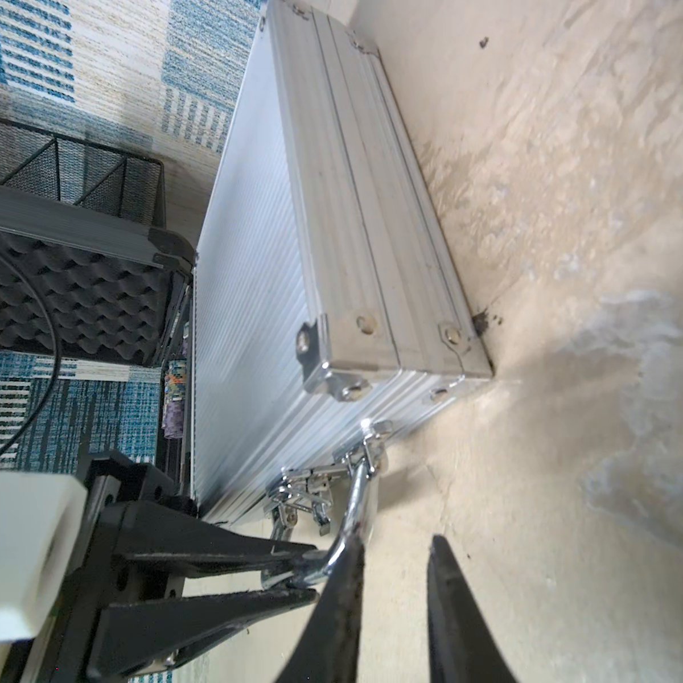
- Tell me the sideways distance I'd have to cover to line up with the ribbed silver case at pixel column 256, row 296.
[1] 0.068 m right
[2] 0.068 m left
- 2
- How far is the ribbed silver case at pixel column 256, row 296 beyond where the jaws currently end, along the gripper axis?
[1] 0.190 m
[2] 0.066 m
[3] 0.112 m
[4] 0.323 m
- 3
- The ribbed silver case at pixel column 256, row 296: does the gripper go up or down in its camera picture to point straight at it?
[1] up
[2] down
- 1
